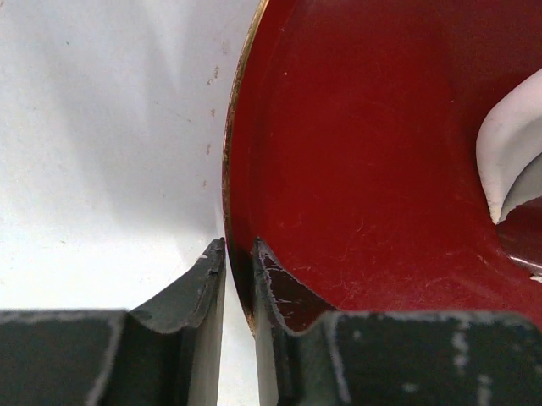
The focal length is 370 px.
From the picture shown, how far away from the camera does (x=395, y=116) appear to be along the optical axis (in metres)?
0.149

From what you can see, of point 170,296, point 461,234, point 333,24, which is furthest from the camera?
point 461,234

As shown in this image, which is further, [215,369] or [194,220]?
[194,220]

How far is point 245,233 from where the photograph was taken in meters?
0.143

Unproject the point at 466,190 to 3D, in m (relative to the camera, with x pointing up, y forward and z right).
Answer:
(0.005, 0.159, 0.082)

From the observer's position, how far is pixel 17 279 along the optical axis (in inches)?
5.86

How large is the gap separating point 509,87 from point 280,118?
9.5cm

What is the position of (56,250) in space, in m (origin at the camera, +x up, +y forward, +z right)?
(-0.021, 0.149, -0.093)

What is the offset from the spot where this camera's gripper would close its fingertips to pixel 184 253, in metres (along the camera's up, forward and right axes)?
(-0.003, 0.008, -0.024)

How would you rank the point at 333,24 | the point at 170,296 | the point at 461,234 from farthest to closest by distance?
the point at 461,234 → the point at 333,24 → the point at 170,296

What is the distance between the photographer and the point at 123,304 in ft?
0.513

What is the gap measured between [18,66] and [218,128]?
0.084 metres

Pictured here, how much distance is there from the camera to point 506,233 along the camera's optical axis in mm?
160

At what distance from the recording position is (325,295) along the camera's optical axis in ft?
0.518

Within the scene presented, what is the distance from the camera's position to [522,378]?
3.1 centimetres

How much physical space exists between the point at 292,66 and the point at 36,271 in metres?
0.137

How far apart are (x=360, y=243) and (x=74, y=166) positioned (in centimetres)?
12.4

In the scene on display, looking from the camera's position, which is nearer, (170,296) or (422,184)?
(170,296)

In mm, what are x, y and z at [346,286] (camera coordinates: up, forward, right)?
(-36, 159, 32)

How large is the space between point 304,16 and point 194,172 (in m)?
0.074

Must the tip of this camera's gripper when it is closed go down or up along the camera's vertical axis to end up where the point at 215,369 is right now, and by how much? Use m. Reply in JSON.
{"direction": "down", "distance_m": 0.025}

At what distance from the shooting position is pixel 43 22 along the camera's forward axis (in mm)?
137

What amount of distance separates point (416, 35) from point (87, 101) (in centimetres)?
13.3

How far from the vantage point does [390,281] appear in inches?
6.37

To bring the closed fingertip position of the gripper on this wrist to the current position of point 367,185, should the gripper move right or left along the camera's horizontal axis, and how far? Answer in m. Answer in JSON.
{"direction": "right", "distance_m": 0.053}

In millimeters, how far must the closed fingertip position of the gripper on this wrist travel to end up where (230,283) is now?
21

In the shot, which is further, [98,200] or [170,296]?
[98,200]
